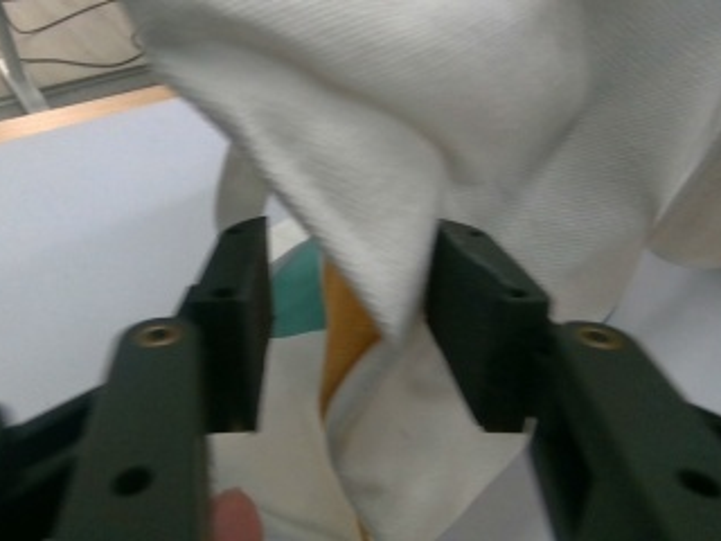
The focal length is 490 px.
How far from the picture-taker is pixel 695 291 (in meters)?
0.40

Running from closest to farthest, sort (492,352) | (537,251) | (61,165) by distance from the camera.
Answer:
(492,352)
(537,251)
(61,165)

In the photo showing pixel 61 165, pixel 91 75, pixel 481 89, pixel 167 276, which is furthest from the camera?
pixel 91 75

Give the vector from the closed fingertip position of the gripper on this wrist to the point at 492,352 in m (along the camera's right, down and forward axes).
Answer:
(0.027, 0.018, -0.024)

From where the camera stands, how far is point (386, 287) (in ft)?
0.32

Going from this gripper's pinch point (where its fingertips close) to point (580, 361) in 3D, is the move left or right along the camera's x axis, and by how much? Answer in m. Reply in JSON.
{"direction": "right", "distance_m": 0.036}

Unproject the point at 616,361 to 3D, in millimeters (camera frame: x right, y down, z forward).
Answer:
(36, 13, 73)

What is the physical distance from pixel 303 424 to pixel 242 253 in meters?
0.17

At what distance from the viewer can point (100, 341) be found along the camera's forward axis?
0.26 meters

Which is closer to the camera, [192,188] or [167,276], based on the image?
[167,276]

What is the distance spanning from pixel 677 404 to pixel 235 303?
0.06 m

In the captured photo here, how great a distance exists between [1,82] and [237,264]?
1.95 meters

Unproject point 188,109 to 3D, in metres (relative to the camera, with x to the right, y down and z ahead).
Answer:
(-0.158, -0.148, 0.435)

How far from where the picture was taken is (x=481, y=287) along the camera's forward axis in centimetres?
8.7

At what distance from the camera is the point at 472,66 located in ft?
0.36

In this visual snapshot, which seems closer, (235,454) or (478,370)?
(478,370)

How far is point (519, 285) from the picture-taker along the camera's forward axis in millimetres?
83

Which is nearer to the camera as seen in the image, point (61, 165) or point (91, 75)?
point (61, 165)

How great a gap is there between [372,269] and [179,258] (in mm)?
251

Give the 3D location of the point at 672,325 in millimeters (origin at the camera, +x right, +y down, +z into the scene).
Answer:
(221, 39, 367)

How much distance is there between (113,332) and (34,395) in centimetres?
5.1

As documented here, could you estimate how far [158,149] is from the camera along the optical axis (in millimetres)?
387

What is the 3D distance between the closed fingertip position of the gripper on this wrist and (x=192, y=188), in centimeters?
29.2

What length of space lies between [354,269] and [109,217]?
292 mm

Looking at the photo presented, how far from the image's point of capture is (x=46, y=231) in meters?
0.31

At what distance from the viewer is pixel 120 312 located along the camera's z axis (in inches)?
10.93

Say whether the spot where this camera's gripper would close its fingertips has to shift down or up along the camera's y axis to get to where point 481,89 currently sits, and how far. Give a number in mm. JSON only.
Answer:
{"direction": "up", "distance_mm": 36}
